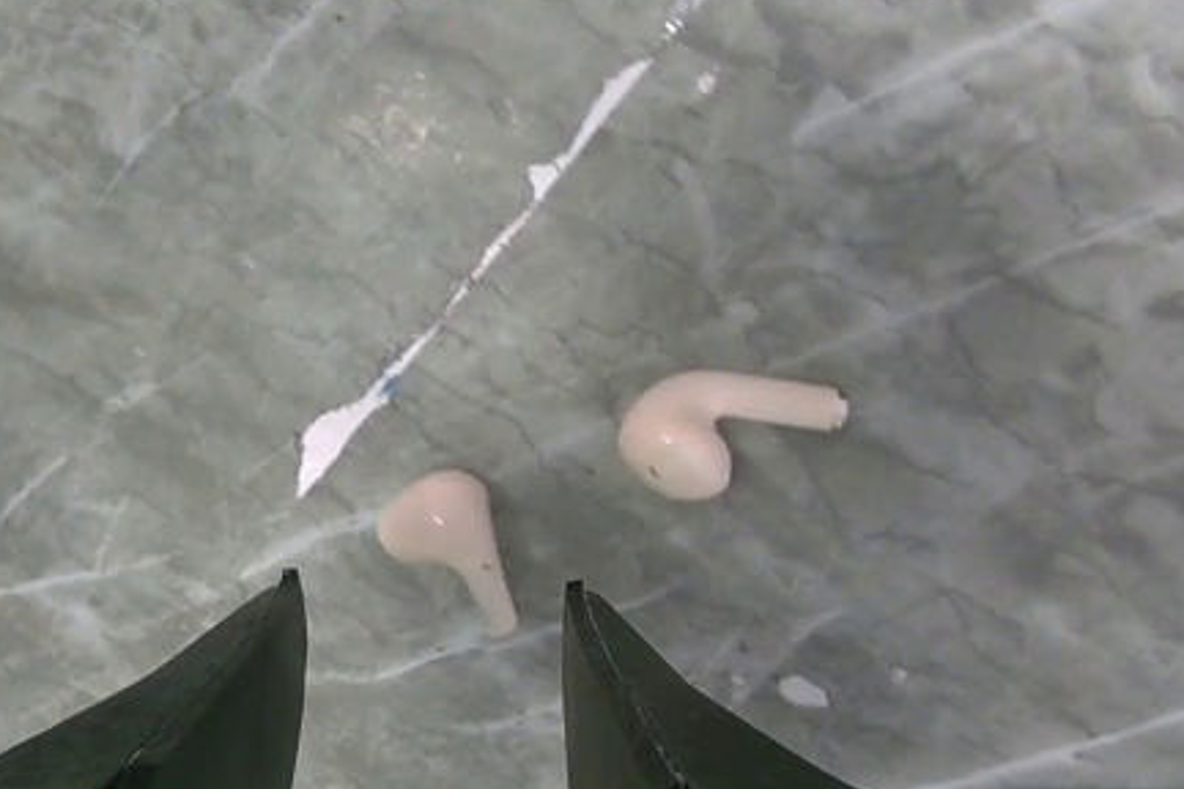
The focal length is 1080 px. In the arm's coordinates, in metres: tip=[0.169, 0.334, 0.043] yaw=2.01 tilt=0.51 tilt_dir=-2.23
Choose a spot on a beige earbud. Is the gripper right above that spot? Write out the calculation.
Beige earbud: at (437, 521)
Spot straight below the gripper: (476, 529)
Gap right in the image ~ -0.006 m
Gap up in the image ~ 0.001 m
Image right, in the arm's axes = (cos(yaw), sin(yaw)) = (cos(2.01), sin(2.01)) = (-0.425, 0.905)
Image up, in the arm's axes = (-sin(yaw), cos(yaw)) = (-0.905, -0.425)
Move = gap right * image right + gap up * image up = -0.006 * (-0.425, 0.905) + 0.001 * (-0.905, -0.425) = (0.002, -0.006) m
Goal = tip + move = (0.169, 0.334) + (0.002, -0.006) = (0.171, 0.328) m
Length of the move = sqrt(0.002**2 + (-0.006)**2) = 0.006 m
Lined up (within 0.02 m)? 0.006 < 0.02, so yes
